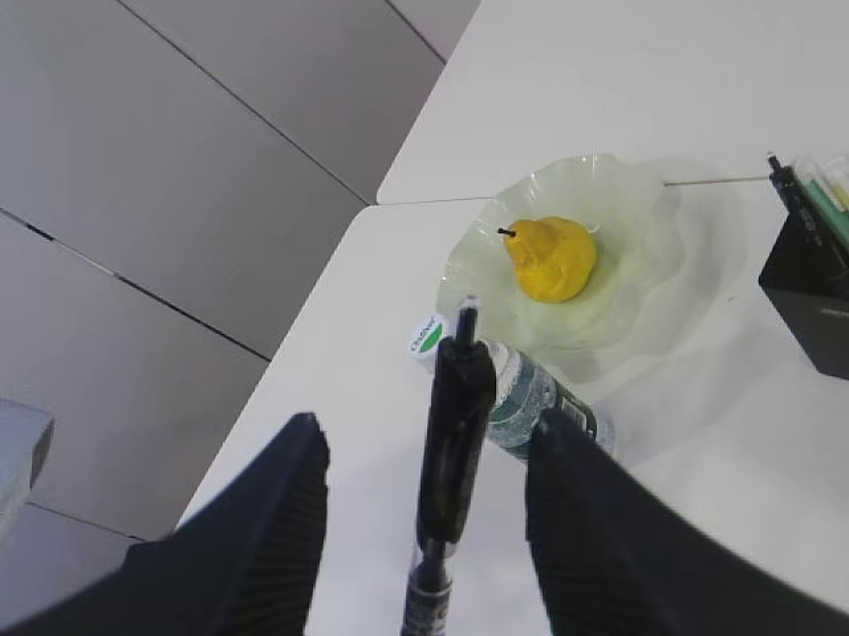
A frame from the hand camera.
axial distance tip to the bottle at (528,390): 23.9 cm
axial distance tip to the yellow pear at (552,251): 39.6 cm
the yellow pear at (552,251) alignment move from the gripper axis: right: 11.5 cm, down: 11.6 cm
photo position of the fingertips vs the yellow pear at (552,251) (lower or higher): lower
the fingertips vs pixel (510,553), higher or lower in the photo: higher
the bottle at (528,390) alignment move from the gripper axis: right: 7.0 cm, down: 14.7 cm
